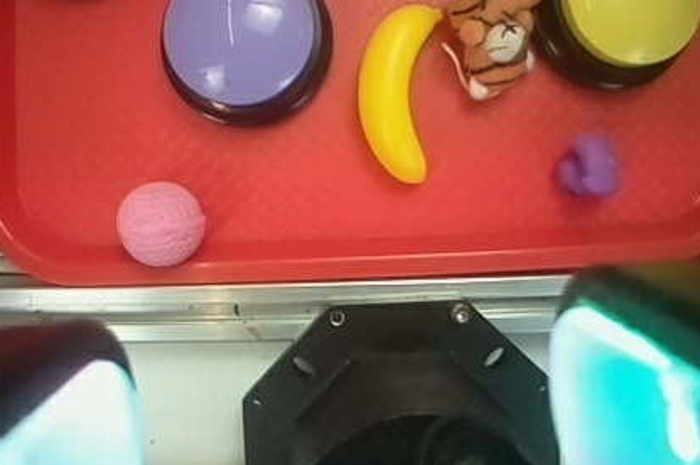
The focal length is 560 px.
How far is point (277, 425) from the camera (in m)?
0.275
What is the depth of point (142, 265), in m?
0.287
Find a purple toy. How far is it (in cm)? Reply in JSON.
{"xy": [589, 169], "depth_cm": 27.0}
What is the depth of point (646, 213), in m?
0.295
